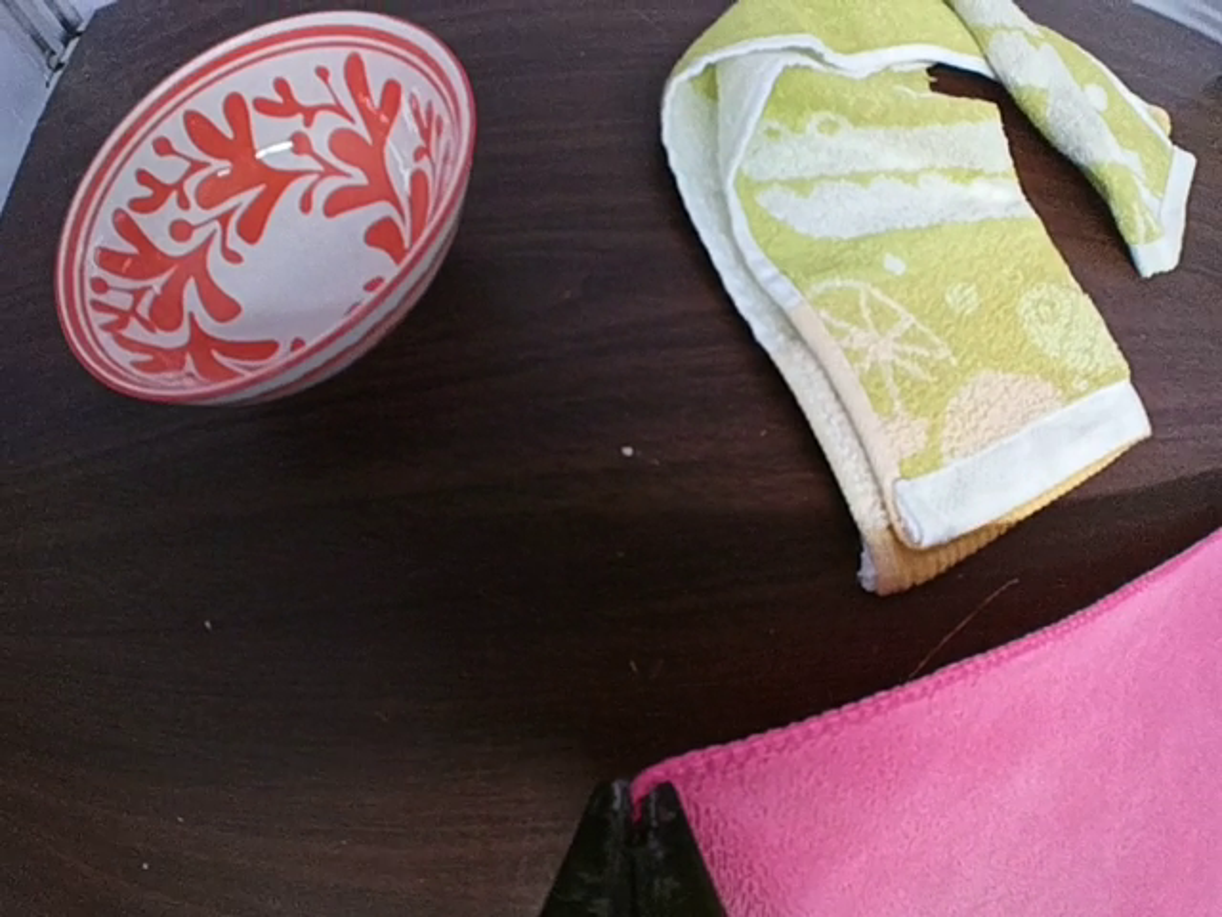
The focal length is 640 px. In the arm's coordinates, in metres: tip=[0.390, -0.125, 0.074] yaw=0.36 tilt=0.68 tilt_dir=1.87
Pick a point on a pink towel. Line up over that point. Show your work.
Pink towel: pixel (1037, 778)
Spot straight below the gripper: (634, 811)
Error right in the picture ≈ 0.117 m
Error up in the picture ≈ -0.017 m, after correcting for the viewing angle (in raw pixels, the point is above the landing spot)
Picture right, in the arm's axes = (cos(yaw), sin(yaw)) = (cos(0.36), sin(0.36)) = (0.936, 0.352)
Picture up, in the arm's axes = (-sin(yaw), cos(yaw)) = (-0.352, 0.936)
Move = error right × picture right + error up × picture up = 0.117 × (0.936, 0.352) + (-0.017) × (-0.352, 0.936) = (0.115, 0.025) m
Target = tip + move = (0.390, -0.125) + (0.115, 0.025) = (0.505, -0.100) m
Distance to move = √(0.115² + 0.025²) = 0.118 m
Already lined up (within 0.02 m)? 0.118 ≥ 0.02, so no
